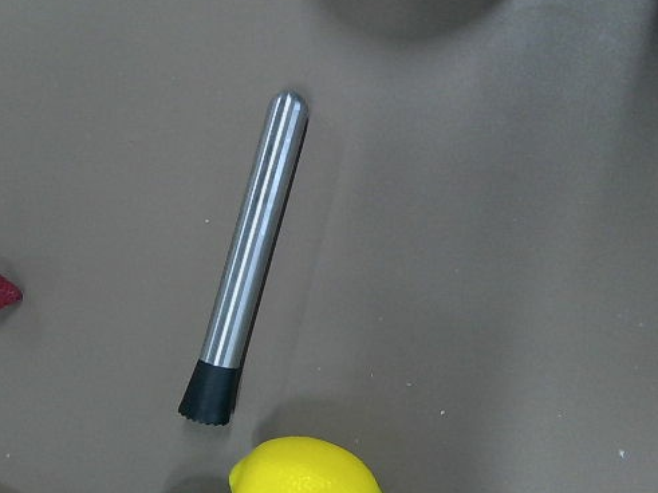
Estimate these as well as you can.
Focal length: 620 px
Operator: Out of pixel (x=83, y=417) and pixel (x=626, y=318), which is closer in?
Robot: Pixel (x=626, y=318)
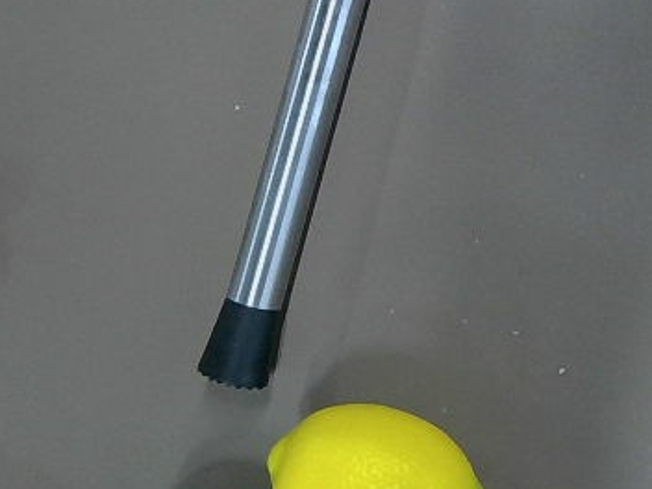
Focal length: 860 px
Operator: Out of pixel (x=628, y=291) and pixel (x=195, y=239), which is closer in?
Robot: Pixel (x=628, y=291)
